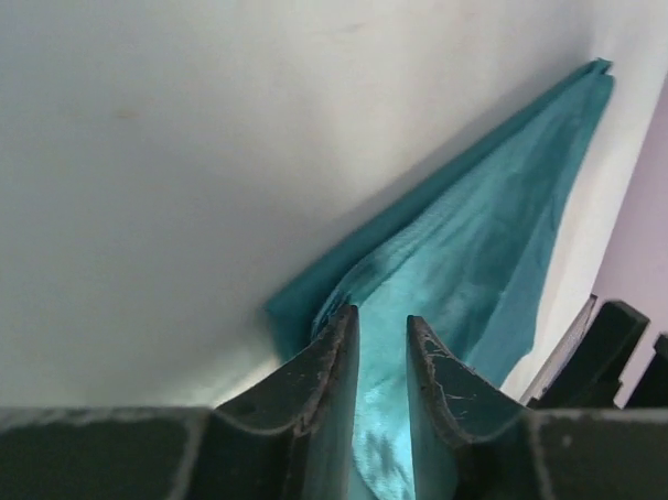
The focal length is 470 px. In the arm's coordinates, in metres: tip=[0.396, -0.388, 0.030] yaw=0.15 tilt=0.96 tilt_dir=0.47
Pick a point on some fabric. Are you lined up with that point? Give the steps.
Fabric: at (443, 261)
Going straight down, the gripper lands at: (346, 305)
Error right in the picture ≈ 0.054 m
Error up in the picture ≈ -0.010 m, ignoring height (the point only appears above the landing spot because of the viewpoint)
Picture right, in the arm's axes = (cos(yaw), sin(yaw)) = (cos(0.15), sin(0.15)) = (0.989, 0.149)
Picture up, in the arm's axes = (-sin(yaw), cos(yaw)) = (-0.149, 0.989)
Move = error right × picture right + error up × picture up = 0.054 × (0.989, 0.149) + (-0.010) × (-0.149, 0.989) = (0.055, -0.002) m
New position = tip + move = (0.396, -0.388) + (0.055, -0.002) = (0.451, -0.390) m
Length of the move = √(0.055² + (-0.002)²) = 0.055 m
Lined up (within 0.02 m)? 0.055 ≥ 0.02, so no
